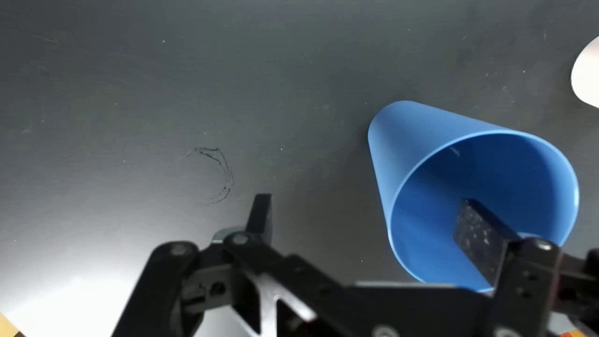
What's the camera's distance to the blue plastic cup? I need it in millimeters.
172
